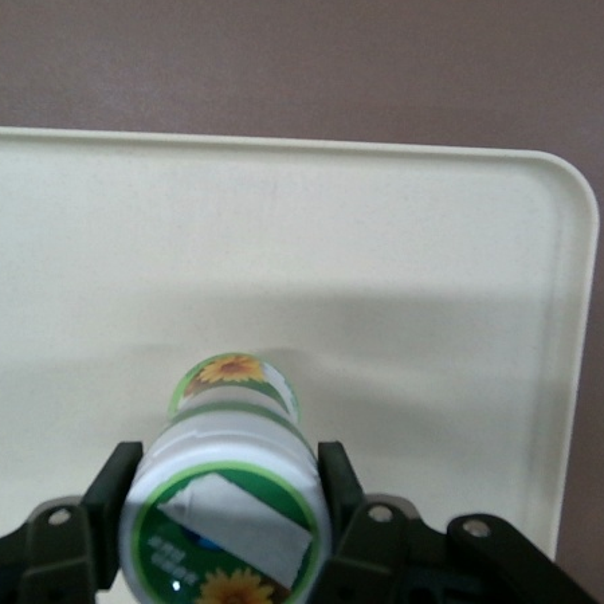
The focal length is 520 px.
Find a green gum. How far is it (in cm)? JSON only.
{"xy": [222, 510], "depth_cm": 12.3}
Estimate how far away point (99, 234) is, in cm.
24.2
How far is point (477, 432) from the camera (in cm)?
25.8
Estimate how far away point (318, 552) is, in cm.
12.5
